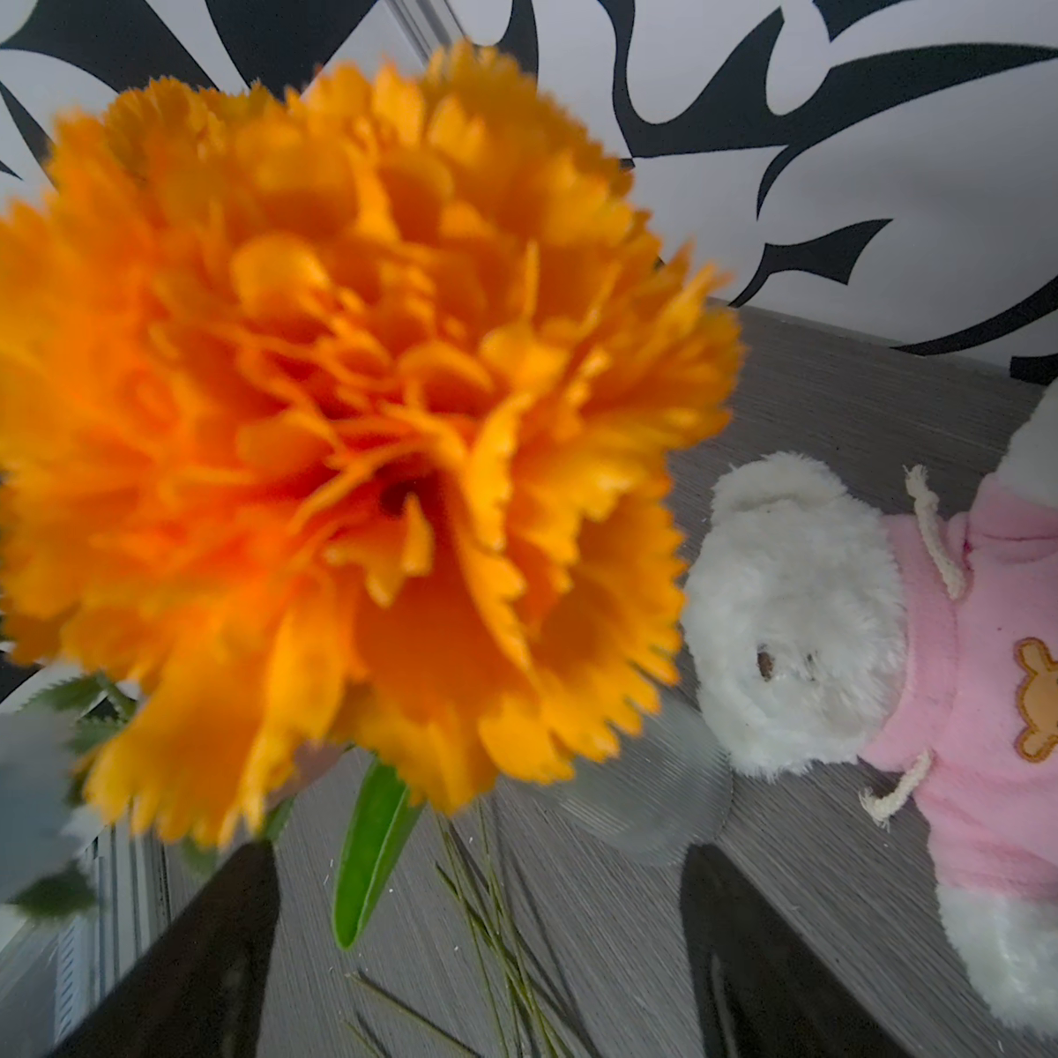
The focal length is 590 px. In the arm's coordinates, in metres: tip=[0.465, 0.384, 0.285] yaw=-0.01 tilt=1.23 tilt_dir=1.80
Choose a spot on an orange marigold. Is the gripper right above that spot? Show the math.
Orange marigold: pixel (336, 365)
Going straight down, the gripper lands at: (829, 995)
Offset right in the picture ~ 0.031 m, after correcting for the viewing angle (in raw pixels, the point is left of the landing spot)
Offset up in the picture ~ 0.017 m
Picture right, in the arm's axes = (cos(yaw), sin(yaw)) = (cos(-0.01), sin(-0.01)) = (1.000, -0.010)
Picture up, in the arm's axes = (-sin(yaw), cos(yaw)) = (0.010, 1.000)
Move = offset right * picture right + offset up * picture up = 0.031 * (1.000, -0.010) + 0.017 * (0.010, 1.000) = (0.031, 0.017) m
Target = tip + move = (0.465, 0.384) + (0.031, 0.017) = (0.496, 0.401) m
Length of the move = sqrt(0.031**2 + 0.017**2) = 0.035 m
Lined up (within 0.02 m)? 0.035 >= 0.02, so no
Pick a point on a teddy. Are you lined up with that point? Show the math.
Teddy: pixel (988, 648)
Going straight down, the gripper lands at: (829, 995)
Offset right in the picture ~ 0.099 m
Offset up in the picture ~ 0.087 m
Picture right, in the arm's axes = (cos(yaw), sin(yaw)) = (cos(-0.01), sin(-0.01)) = (1.000, -0.010)
Picture up, in the arm's axes = (-sin(yaw), cos(yaw)) = (0.010, 1.000)
Move = offset right * picture right + offset up * picture up = 0.099 * (1.000, -0.010) + 0.087 * (0.010, 1.000) = (0.100, 0.086) m
Target = tip + move = (0.465, 0.384) + (0.100, 0.086) = (0.565, 0.470) m
Length of the move = sqrt(0.100**2 + 0.086**2) = 0.132 m
Lined up (within 0.02 m)? 0.132 >= 0.02, so no
